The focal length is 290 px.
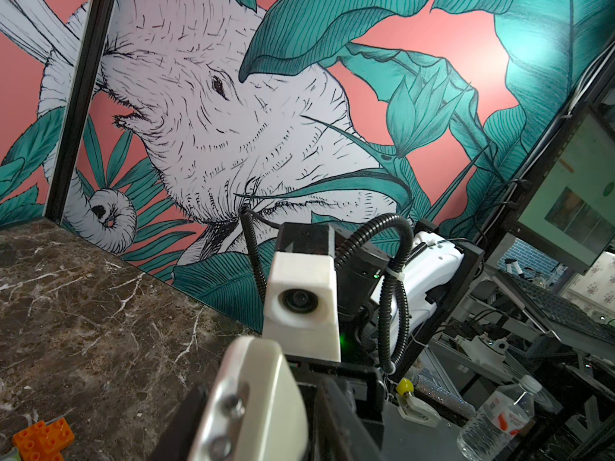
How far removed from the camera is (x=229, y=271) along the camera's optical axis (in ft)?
2.51

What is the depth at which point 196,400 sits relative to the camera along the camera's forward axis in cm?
7.7

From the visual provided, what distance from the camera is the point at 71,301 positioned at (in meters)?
0.50

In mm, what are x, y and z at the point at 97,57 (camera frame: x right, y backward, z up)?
(-512, -632, 396)

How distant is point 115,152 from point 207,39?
0.36m

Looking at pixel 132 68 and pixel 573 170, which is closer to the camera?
pixel 573 170

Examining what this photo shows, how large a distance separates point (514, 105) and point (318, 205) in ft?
1.44

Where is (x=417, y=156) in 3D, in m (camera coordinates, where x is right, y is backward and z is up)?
(0.238, -0.700, 0.157)

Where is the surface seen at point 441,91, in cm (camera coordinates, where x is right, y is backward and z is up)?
(27.3, -66.3, 27.5)

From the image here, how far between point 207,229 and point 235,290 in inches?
6.85

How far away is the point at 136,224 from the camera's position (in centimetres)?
73.5

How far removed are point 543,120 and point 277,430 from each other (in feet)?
2.71

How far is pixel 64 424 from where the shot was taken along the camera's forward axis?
326mm

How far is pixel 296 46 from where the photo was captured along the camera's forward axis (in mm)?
635

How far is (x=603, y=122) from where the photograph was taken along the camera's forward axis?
0.58 m

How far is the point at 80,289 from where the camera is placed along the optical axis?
0.54 metres

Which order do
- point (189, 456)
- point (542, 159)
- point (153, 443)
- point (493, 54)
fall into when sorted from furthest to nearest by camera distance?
point (493, 54) → point (542, 159) → point (153, 443) → point (189, 456)

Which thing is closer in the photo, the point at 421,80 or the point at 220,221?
the point at 421,80

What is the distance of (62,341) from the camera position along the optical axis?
43.0cm

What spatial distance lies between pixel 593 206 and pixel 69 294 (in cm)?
102.9

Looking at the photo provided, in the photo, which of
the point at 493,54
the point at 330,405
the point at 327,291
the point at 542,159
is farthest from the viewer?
the point at 493,54

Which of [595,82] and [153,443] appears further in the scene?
[595,82]

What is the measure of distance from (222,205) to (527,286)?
0.70 meters
